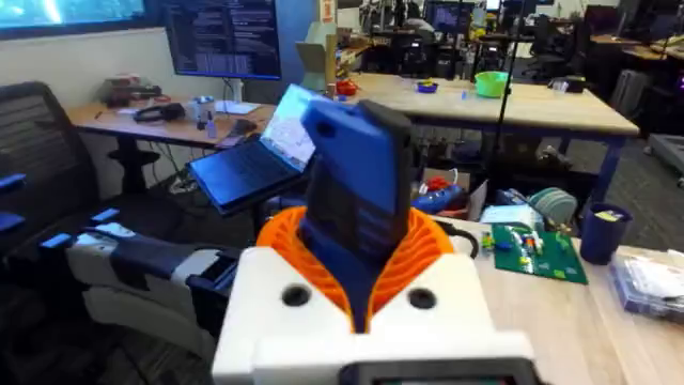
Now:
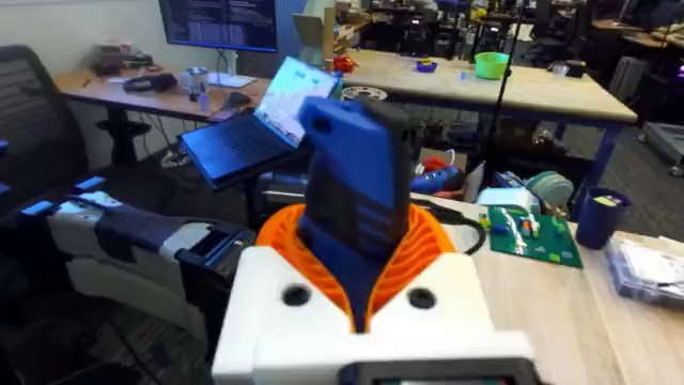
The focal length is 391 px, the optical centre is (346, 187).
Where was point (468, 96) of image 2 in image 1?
[469, 115]
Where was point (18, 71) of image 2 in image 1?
[32, 106]
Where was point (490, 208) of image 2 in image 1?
[493, 225]
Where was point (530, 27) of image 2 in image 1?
[529, 45]
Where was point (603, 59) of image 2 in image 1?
[603, 73]
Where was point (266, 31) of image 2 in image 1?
[270, 59]
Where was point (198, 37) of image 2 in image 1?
[205, 68]
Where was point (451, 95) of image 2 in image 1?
[453, 115]
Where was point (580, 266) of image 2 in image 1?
[585, 282]
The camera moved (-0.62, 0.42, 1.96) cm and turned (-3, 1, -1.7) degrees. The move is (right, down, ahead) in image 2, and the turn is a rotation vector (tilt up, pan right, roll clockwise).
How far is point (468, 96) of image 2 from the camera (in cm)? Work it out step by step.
In image 1: (469, 115)
Lens distortion: small
Corrected for the turn = (469, 115) rotated by (3, -1, 1.7) degrees = (465, 98)
Shift in x = 465 − 468 = -3 px, too small to triangulate
Depth by eye ≈ 230.5 cm
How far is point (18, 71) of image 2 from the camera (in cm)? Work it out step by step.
In image 1: (32, 106)
Lens distortion: small
Corrected for the turn = (32, 106) rotated by (3, -1, 1.7) degrees = (19, 73)
Shift in y = 73 − 71 = 2 px, too small to triangulate
Depth by eye ≈ 155.2 cm
